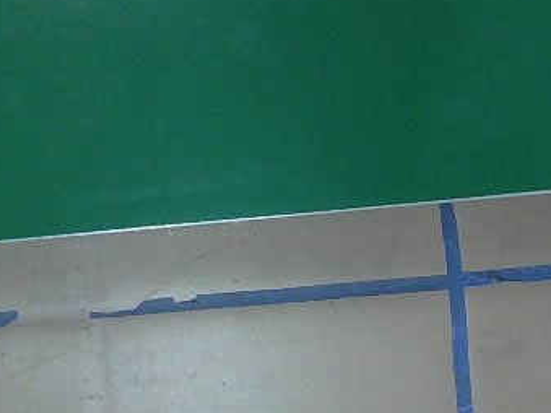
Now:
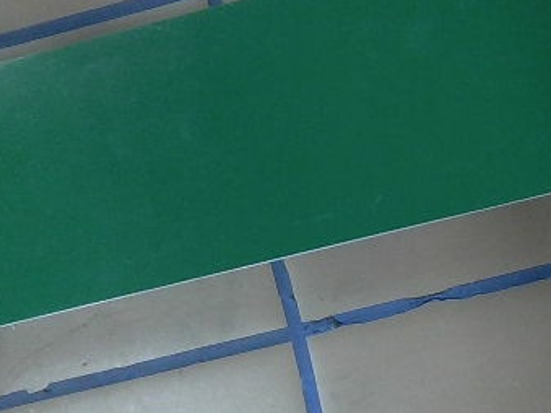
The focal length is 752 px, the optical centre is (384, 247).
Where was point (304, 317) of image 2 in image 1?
[466, 267]
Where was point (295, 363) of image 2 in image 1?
[449, 312]
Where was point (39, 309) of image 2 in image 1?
[225, 213]
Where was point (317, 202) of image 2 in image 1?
[524, 146]
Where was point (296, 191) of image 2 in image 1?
[505, 131]
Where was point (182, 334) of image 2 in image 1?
[339, 265]
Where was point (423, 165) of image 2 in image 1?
out of view
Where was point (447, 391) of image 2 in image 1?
out of view
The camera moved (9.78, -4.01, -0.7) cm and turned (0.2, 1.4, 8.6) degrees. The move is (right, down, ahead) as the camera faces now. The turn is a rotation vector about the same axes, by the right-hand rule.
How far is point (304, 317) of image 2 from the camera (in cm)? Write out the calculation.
Match in image 1: (466, 267)
Lens distortion: small
Without the rotation = (466, 267) rotated by (-0.2, -1.4, -8.6) degrees = (450, 258)
Disparity in x = 450 - 304 = 146 px
Pixels from centre = 450 - 384 = 66 px
Depth = (focal length · move right - pixels from centre · move ahead) / disparity = (752 · 9.78 - 66 · (-0.7)) / 146 = (7354.56 - (-46.2)) / 146 = 7400.76 / 146 = 50.7 cm
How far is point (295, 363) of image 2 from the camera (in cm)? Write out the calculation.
Match in image 1: (449, 312)
Lens distortion: small
Without the rotation = (449, 312) rotated by (-0.2, -1.4, -8.6) degrees = (440, 305)
Disparity in x = 440 - 295 = 145 px
Pixels from centre = 440 - 384 = 56 px
Depth = (focal length · move right - pixels from centre · move ahead) / disparity = (752 · 9.78 - 56 · (-0.7)) / 145 = (7354.56 - (-39.2)) / 145 = 7393.76 / 145 = 51.0 cm
